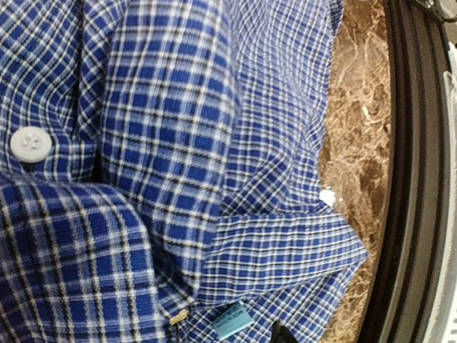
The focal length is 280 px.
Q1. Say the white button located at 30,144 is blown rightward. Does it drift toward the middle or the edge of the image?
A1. The middle.

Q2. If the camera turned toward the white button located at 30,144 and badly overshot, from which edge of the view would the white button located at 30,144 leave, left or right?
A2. Right.

